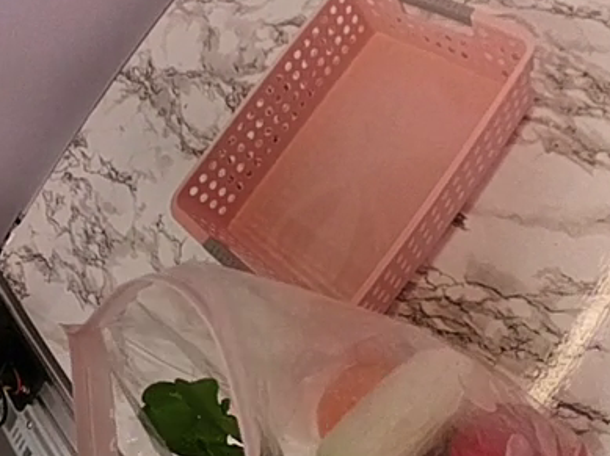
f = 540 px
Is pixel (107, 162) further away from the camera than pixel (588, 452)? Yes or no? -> Yes.
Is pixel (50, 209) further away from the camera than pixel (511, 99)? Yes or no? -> Yes.
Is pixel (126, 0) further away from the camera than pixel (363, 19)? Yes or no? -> Yes.
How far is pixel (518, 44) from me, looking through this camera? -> That's 0.400m.
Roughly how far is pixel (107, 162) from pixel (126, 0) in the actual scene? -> About 0.277m.
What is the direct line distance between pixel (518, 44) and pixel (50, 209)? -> About 0.624m.
